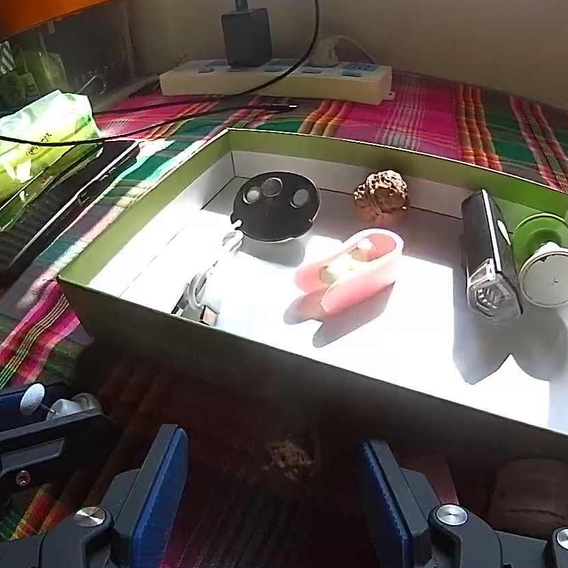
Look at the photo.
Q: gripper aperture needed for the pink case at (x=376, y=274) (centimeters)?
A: 2.5 cm
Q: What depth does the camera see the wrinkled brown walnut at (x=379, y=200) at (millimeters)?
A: 194 mm from the camera.
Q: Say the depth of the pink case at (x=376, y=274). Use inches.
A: Close to 6.8 in.
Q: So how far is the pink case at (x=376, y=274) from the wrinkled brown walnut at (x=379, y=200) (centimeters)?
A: That's roughly 4.6 cm.
